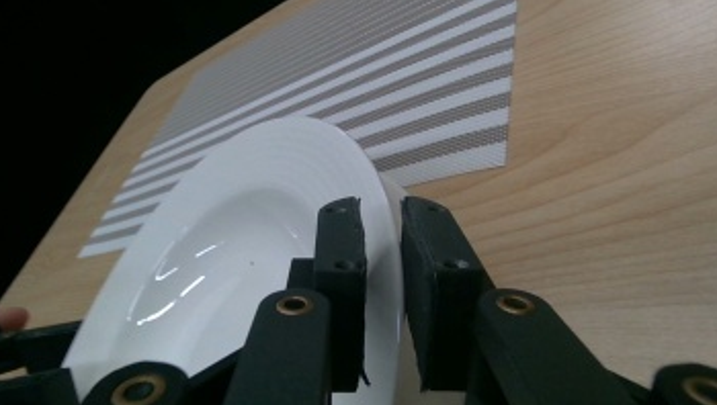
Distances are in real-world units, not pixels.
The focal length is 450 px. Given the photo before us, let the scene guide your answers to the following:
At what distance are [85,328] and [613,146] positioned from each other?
10.01 inches

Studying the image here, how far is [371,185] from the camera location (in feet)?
0.40

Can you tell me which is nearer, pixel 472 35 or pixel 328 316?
pixel 328 316

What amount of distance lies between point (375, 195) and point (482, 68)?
0.17m

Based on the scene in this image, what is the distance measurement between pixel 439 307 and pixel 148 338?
0.18m

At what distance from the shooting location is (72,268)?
457 mm

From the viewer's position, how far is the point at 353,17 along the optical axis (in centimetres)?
39.9

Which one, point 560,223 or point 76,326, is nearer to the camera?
point 560,223

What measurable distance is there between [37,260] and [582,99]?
2.079 ft

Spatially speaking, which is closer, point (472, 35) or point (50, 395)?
point (50, 395)

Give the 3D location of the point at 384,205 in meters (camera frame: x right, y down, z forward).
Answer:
(0.006, 0.001, 0.108)

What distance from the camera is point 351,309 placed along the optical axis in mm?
77

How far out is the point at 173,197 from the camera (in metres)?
0.22

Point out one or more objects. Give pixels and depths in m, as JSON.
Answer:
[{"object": "grey-and-white striped placemat", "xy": [371, 76], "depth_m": 0.319}, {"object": "plate", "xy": [238, 240], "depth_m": 0.203}]

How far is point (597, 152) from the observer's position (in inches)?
7.12

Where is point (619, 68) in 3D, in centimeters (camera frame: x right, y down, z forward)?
(11.4, -5.9, 19.8)

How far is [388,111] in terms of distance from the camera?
0.923 feet

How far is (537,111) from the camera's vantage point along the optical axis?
0.693ft
